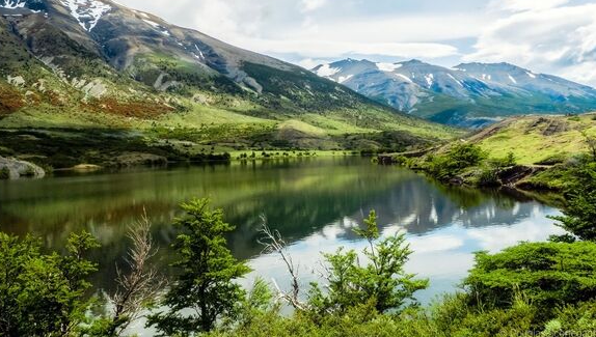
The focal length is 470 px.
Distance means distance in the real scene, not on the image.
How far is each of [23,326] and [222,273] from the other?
40.9 feet

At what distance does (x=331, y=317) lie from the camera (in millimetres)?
28308

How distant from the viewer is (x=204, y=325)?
110ft

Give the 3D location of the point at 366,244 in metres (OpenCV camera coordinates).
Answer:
(9.82, 10.96, 68.63)

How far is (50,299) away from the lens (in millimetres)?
29157

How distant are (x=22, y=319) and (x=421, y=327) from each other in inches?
933

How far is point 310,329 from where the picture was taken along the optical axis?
84.8 feet

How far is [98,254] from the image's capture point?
65365mm

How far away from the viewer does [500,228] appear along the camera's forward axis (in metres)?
76.6

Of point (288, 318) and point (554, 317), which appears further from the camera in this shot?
point (288, 318)

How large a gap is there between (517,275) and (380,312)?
12.0m

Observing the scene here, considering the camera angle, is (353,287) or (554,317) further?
(353,287)

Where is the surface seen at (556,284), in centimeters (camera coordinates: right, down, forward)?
(1303, 588, 2402)

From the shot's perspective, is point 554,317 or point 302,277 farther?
point 302,277

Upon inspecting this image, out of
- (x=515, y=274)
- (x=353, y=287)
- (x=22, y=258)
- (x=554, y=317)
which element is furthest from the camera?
(x=353, y=287)

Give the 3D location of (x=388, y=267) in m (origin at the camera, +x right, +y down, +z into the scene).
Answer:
(7.11, 7.72, 37.17)

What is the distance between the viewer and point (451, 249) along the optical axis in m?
64.8

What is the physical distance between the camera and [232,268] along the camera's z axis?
114 feet

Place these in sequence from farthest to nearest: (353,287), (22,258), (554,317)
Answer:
(353,287), (22,258), (554,317)

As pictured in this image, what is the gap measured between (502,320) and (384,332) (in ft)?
17.9

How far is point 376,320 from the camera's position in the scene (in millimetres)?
26374

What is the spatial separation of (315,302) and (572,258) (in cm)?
1608

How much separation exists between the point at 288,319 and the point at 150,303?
10.4 meters
